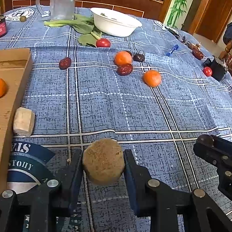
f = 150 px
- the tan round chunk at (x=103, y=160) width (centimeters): 2.9
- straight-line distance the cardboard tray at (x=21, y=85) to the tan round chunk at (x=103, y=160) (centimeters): 16.6
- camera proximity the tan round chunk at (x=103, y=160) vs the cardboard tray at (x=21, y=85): tan round chunk
